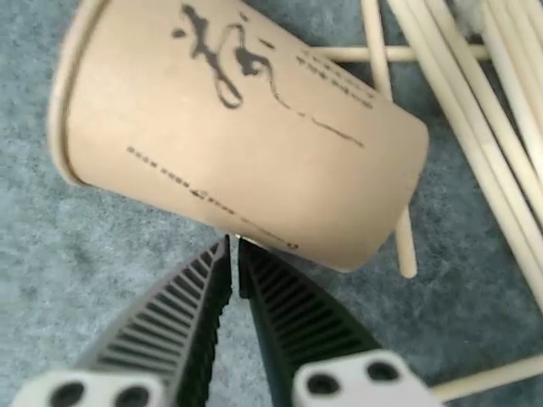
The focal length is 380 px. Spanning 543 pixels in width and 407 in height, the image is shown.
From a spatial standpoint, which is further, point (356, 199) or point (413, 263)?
point (413, 263)

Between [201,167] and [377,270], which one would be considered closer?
[201,167]

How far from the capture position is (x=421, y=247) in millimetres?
141

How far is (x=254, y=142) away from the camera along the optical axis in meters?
0.10

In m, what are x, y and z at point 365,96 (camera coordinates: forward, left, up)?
(0.102, -0.025, 0.029)

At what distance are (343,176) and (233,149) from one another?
0.03m

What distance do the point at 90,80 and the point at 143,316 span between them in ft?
0.19

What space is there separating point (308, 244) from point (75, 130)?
6.7 cm

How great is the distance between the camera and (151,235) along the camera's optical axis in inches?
5.81

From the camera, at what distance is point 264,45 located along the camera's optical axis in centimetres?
9.5

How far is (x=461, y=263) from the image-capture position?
14.0 centimetres

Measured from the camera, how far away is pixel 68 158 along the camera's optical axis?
0.333 feet

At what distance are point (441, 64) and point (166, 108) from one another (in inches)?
3.74

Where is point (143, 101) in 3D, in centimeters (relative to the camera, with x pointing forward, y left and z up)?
(9.1, 3.0, 2.5)

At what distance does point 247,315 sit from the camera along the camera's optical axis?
0.479 feet

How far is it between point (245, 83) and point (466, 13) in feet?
0.30

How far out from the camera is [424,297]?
141mm

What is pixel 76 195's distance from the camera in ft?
0.49

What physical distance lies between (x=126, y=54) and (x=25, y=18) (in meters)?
0.09

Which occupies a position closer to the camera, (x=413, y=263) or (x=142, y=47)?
(x=142, y=47)

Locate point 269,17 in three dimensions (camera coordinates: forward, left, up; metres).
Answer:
(0.142, 0.001, 0.069)
